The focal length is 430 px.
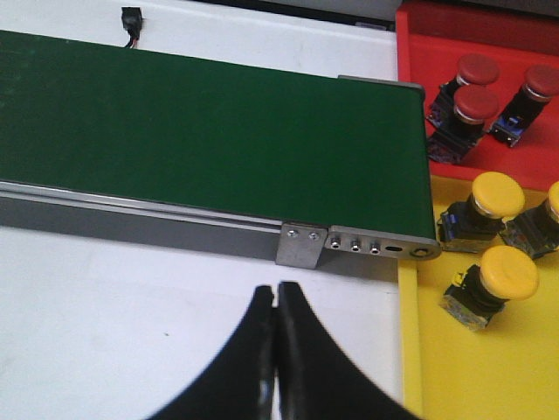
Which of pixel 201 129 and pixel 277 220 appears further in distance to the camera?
pixel 201 129

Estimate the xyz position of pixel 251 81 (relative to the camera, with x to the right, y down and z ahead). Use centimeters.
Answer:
(-2.1, -10.0, 36.5)

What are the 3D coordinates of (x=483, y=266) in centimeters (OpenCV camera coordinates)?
(13.7, 4.4, 28.7)

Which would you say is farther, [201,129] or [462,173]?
[462,173]

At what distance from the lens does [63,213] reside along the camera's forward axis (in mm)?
321

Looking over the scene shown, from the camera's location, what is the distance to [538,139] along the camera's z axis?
452 mm

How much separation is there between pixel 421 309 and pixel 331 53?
0.996 ft

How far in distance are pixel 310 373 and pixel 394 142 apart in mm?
294

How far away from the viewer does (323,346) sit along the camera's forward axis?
0.269 feet

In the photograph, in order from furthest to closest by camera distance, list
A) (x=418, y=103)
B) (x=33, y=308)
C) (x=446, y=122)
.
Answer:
(x=446, y=122) > (x=418, y=103) > (x=33, y=308)

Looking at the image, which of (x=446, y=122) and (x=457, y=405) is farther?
(x=446, y=122)

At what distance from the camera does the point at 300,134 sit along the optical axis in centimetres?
34.0

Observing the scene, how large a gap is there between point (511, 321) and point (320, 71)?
1.015 ft

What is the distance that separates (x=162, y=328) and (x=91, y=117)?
0.553 feet

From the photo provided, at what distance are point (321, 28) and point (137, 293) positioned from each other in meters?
0.373

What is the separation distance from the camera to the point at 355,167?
32.8 centimetres

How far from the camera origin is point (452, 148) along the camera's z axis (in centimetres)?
39.8

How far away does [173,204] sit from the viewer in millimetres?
298

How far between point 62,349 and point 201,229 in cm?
12.9

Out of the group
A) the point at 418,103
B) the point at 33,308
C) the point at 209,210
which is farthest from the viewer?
the point at 418,103

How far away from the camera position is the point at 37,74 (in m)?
0.349

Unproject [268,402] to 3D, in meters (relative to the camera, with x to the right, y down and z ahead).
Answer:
(-0.001, 0.030, 0.065)

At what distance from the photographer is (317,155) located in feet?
1.085
